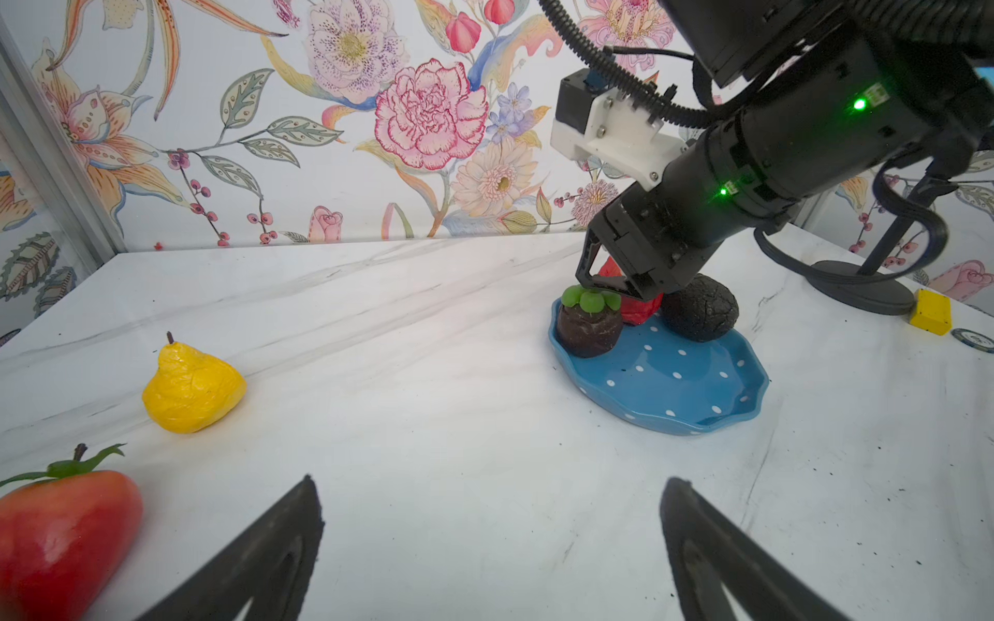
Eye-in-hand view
Pushing the dark avocado rightward: does that bring it nearer the image centre?
No.
To slide the dark avocado horizontally in the image until it touches the yellow fruit at (192,389), which way does the dark avocado move, left or right?
Left.
